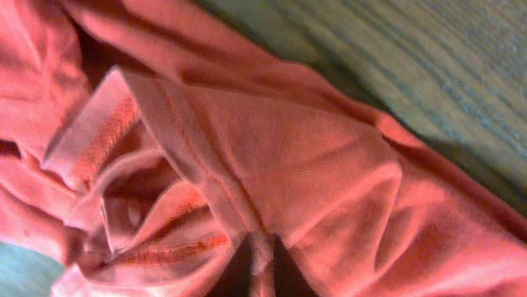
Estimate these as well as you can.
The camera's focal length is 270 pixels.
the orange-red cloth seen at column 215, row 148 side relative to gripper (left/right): left
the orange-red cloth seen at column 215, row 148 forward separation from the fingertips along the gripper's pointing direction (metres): 0.007
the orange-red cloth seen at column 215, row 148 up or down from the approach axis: up
